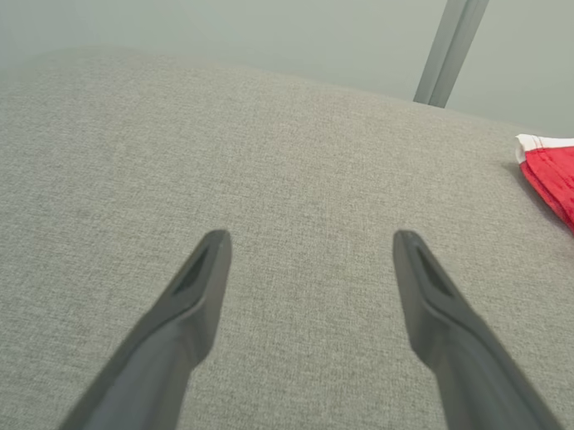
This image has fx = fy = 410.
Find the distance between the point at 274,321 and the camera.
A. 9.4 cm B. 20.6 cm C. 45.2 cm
B
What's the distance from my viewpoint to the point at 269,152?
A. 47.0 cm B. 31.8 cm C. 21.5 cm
B
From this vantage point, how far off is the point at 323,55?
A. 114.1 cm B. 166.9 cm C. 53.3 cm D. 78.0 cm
D
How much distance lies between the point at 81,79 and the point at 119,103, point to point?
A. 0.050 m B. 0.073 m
B
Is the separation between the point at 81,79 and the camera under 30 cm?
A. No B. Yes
A
